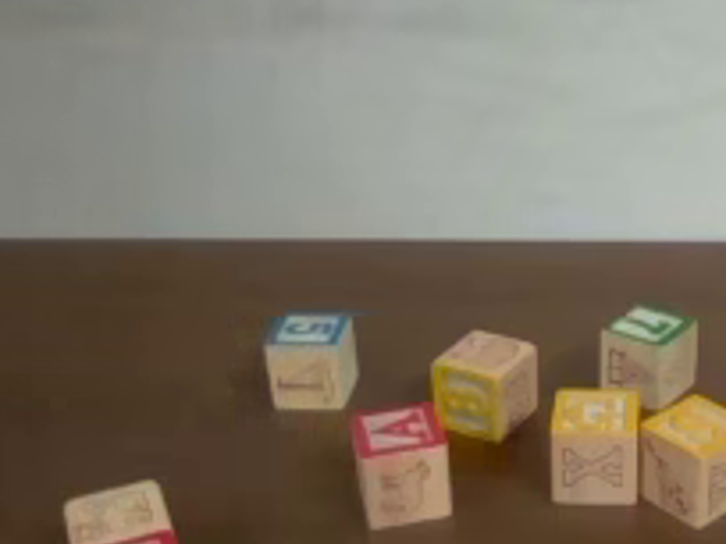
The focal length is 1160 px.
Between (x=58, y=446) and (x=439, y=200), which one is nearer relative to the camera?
(x=58, y=446)

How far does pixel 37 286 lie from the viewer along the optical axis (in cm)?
64.2

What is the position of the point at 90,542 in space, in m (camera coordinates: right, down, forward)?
(-0.083, 0.085, 0.374)

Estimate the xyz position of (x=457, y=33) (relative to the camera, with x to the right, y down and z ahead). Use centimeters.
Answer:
(5.0, -11.9, 59.7)

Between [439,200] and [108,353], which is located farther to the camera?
[439,200]

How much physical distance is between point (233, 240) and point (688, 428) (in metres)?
0.345

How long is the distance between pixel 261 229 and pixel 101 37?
12.6 centimetres

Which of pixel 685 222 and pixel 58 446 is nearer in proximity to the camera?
pixel 58 446

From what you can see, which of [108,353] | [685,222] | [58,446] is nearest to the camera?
[58,446]

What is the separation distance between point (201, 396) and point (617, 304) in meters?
0.199

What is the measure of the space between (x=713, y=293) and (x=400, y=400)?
0.573 feet

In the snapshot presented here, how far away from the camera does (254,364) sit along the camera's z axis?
0.537 m

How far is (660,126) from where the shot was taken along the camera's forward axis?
23.35 inches

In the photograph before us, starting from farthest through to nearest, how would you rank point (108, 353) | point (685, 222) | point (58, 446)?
point (685, 222), point (108, 353), point (58, 446)

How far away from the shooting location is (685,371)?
46.5 centimetres

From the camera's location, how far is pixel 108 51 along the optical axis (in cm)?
64.2

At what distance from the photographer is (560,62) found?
0.591 metres

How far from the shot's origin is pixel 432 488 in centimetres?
40.7

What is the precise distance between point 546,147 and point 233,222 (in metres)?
0.180

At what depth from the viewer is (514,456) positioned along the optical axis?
44.3cm

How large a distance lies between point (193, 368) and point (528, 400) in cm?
16.2

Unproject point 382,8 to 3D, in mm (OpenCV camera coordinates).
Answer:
(12, -130, 600)

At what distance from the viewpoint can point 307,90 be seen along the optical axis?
627 millimetres
